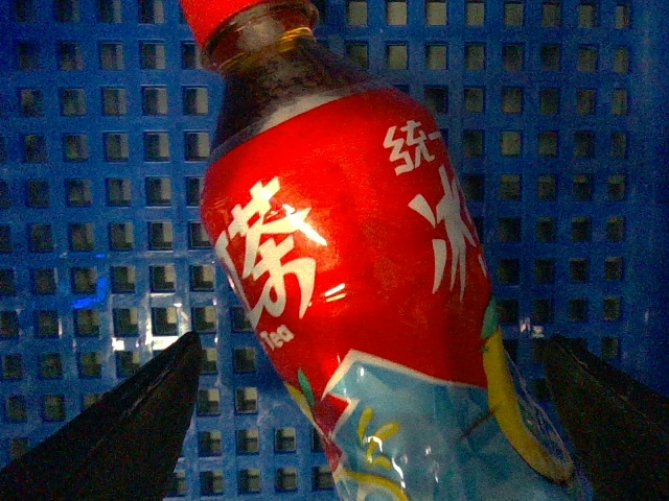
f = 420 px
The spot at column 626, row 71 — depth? 14.9cm.
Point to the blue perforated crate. column 94, row 209
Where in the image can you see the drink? column 345, row 281
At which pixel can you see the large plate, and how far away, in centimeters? Not visible.
